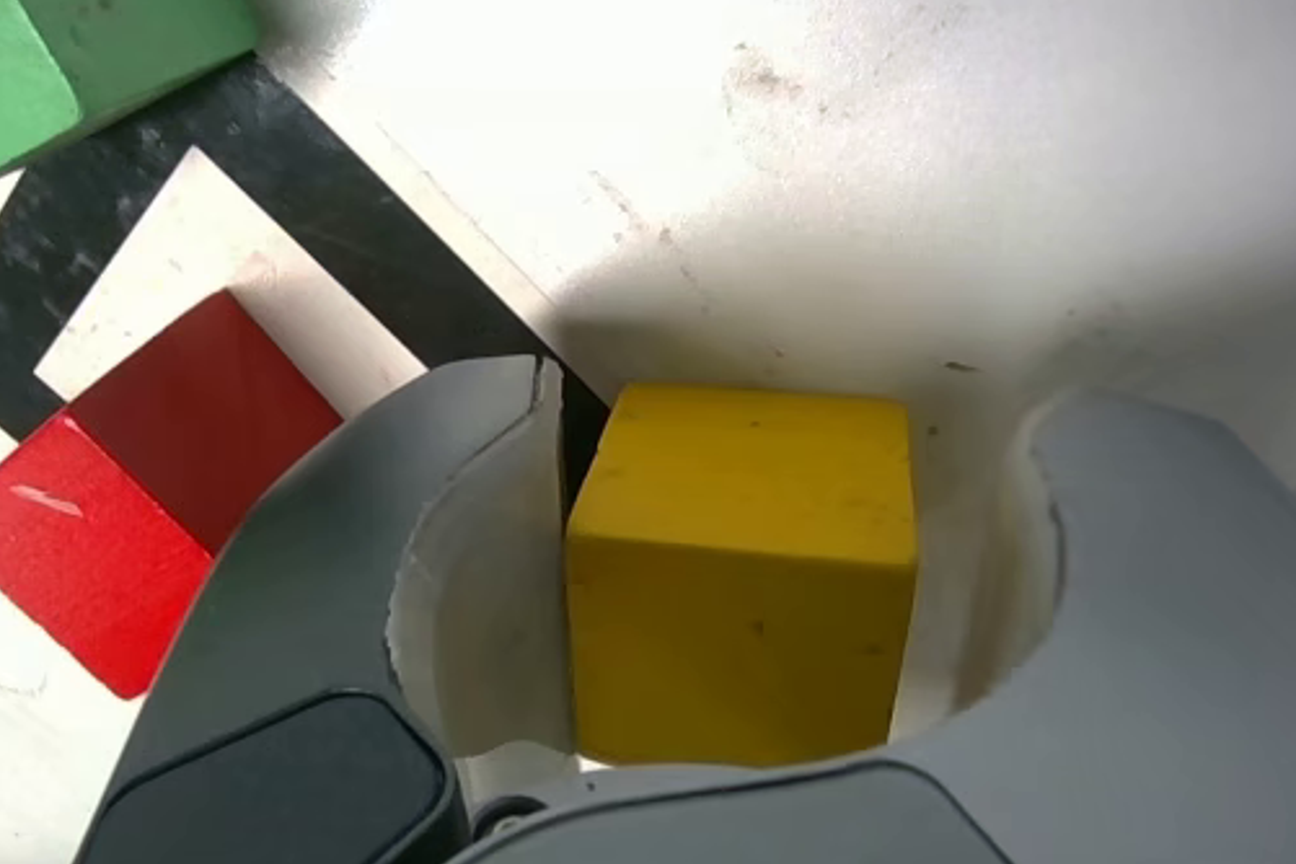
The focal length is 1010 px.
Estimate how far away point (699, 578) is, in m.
0.114
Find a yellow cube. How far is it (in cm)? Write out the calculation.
Pixel: (743, 539)
Edges: (567, 572), (913, 579)
Span in the image = √((913 − 567)² + (579 − 572)²) = 346 px
True span ≈ 3.8 cm
Distance from the camera = focal length × true span ÷ span in the image = 1010 × 3.8 ÷ 346 = 11.1 cm
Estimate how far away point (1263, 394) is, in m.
0.129
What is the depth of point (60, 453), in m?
0.134
